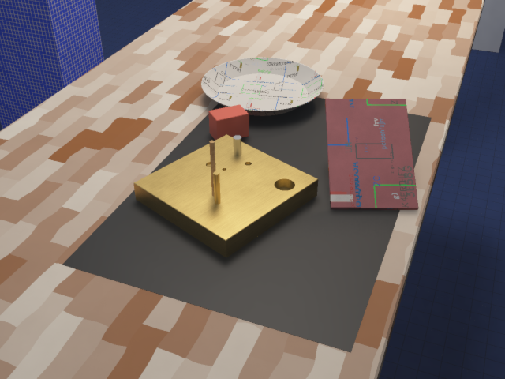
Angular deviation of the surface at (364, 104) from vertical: 61°
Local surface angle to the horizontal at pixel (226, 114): 1°
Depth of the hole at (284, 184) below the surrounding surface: 1 centimeter
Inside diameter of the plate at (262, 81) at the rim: 17 centimeters
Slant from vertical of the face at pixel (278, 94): 90°
